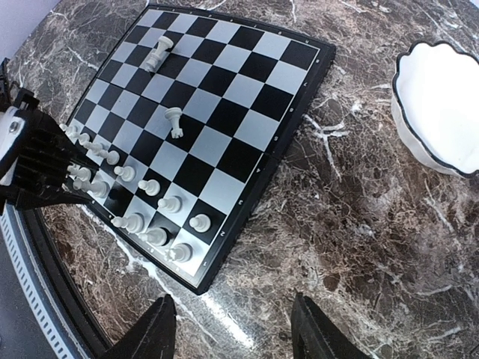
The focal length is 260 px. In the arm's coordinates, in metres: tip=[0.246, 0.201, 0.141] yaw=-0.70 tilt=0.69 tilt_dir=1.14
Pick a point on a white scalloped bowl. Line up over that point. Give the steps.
White scalloped bowl: pixel (435, 104)
Spot straight below the gripper: (265, 268)
Gap right in the picture ~ 0.187 m
Gap up in the picture ~ 0.149 m
Picture right, in the arm's axes = (cos(yaw), sin(yaw)) = (cos(-0.70), sin(-0.70)) = (0.765, -0.644)
Picture up, in the arm's axes = (-sin(yaw), cos(yaw)) = (0.644, 0.765)
Move = gap right * picture right + gap up * picture up = 0.187 * (0.765, -0.644) + 0.149 * (0.644, 0.765) = (0.239, -0.006) m
Goal = tip + move = (0.246, 0.201) + (0.239, -0.006) = (0.485, 0.195) m
Distance to move = sqrt(0.239**2 + (-0.006)**2) = 0.239 m
Lined up already (within 0.02 m)? 0.239 >= 0.02, so no
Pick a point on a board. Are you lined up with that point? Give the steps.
Board: pixel (243, 78)
Spot straight below the gripper: (265, 268)
Gap right in the picture ~ -0.016 m
Gap up in the picture ~ 0.183 m
Picture right, in the arm's axes = (cos(yaw), sin(yaw)) = (cos(-0.70), sin(-0.70)) = (0.765, -0.644)
Picture up, in the arm's axes = (-sin(yaw), cos(yaw)) = (0.644, 0.765)
Move = gap right * picture right + gap up * picture up = -0.016 * (0.765, -0.644) + 0.183 * (0.644, 0.765) = (0.106, 0.150) m
Goal = tip + move = (0.246, 0.201) + (0.106, 0.150) = (0.352, 0.351) m
Distance to move = sqrt(0.106**2 + 0.150**2) = 0.184 m
Lined up (within 0.02 m)? 0.184 >= 0.02, so no
